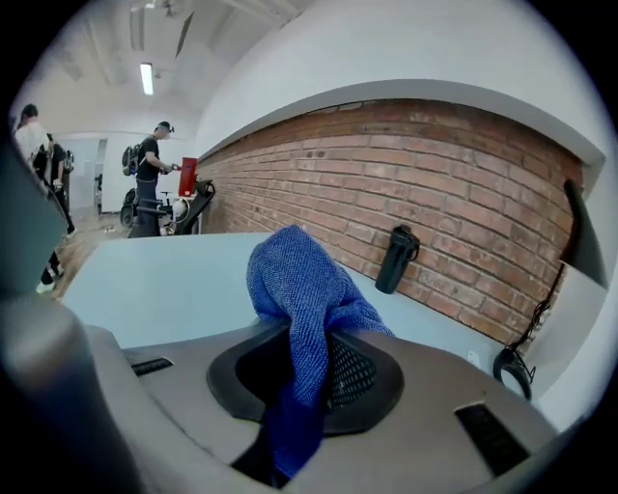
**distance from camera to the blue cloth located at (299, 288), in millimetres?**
approx. 92 mm

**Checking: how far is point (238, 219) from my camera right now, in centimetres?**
approx. 117.8 cm

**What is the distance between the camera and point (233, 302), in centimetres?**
approx. 26.2 cm

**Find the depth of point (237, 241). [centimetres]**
approx. 56.0 cm

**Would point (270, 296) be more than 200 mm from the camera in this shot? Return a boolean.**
false

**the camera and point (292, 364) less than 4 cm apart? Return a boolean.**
false

